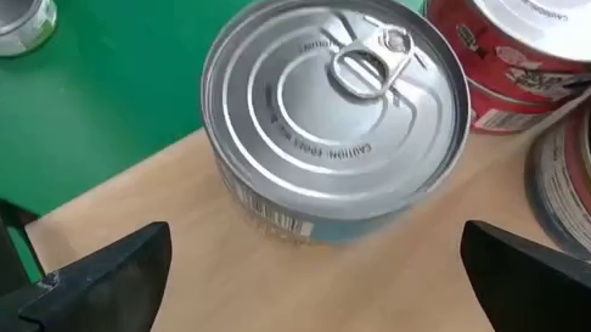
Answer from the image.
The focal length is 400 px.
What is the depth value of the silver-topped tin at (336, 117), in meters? About 0.126 meters from the camera.
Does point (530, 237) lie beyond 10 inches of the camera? No.
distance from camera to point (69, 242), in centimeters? Somewhere near 16.8 centimeters.
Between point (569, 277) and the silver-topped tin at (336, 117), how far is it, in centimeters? It comes to 7.5 centimeters.
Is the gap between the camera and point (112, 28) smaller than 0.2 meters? No.
